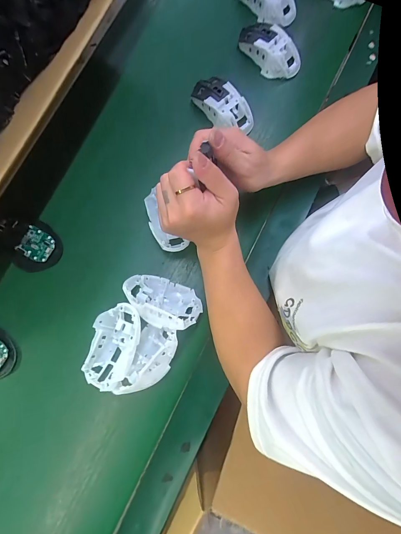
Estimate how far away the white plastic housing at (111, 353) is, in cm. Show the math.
Endpoints: (124, 302), (101, 391)
Real size: about 13.3 cm
Size in the image = sqrt((124 - 101)^2 + (391 - 302)^2) = 92 px
Focal length: about 290 px
Distance = focal length * real size / size in the image = 290 * 13.3 / 92 = 41.9 cm
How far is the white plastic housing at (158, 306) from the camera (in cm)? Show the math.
Endpoints: (122, 287), (198, 317)
Real size: about 11.8 cm
Size in the image = sqrt((198 - 122)^2 + (317 - 287)^2) = 82 px
Distance = focal length * real size / size in the image = 290 * 11.8 / 82 = 41.7 cm
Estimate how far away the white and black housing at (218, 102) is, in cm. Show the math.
Endpoints: (199, 80), (250, 132)
Real size: about 11.9 cm
Size in the image = sqrt((250 - 199)^2 + (132 - 80)^2) = 73 px
Distance = focal length * real size / size in the image = 290 * 11.9 / 73 = 47.3 cm
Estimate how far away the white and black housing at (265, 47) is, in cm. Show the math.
Endpoints: (249, 25), (294, 76)
Real size: about 11.4 cm
Size in the image = sqrt((294 - 249)^2 + (76 - 25)^2) = 68 px
Distance = focal length * real size / size in the image = 290 * 11.4 / 68 = 48.6 cm
